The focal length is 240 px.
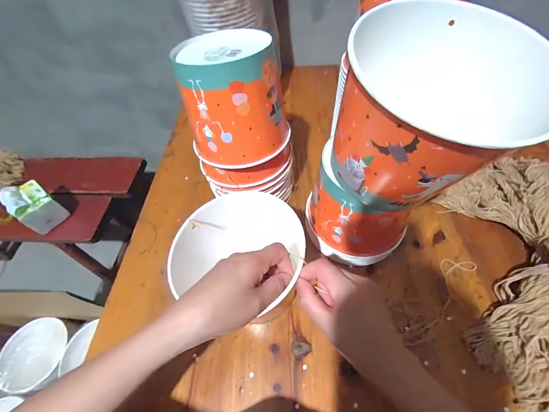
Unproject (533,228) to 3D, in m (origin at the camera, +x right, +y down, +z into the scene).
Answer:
(0.402, 0.035, 0.375)

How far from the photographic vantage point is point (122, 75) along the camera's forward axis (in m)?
0.880

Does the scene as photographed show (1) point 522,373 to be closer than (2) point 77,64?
Yes

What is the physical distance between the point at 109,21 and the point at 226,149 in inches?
28.38

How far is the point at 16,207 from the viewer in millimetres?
674

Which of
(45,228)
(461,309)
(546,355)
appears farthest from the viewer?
(45,228)

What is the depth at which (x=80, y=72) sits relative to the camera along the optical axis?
2.912 feet

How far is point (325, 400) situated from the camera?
318 mm

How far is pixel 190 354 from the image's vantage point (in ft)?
1.175

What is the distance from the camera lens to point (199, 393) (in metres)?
0.335

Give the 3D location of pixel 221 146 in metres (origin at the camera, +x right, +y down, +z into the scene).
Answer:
(-0.075, -0.085, 0.342)

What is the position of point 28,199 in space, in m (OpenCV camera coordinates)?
(-0.716, -0.019, 0.706)

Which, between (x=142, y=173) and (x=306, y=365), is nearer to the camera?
(x=306, y=365)

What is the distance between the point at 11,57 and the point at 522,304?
1438 millimetres

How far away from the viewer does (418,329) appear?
0.349 metres

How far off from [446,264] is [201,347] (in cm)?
41.0

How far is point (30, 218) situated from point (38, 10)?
596 mm

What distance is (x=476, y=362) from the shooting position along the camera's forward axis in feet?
1.043

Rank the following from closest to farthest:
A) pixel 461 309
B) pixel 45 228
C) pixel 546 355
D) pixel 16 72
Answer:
pixel 546 355 < pixel 461 309 < pixel 45 228 < pixel 16 72

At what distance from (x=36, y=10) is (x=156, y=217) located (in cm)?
75.5

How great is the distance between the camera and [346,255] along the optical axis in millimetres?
389

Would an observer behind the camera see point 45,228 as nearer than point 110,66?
Yes

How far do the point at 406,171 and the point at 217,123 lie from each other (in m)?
0.233
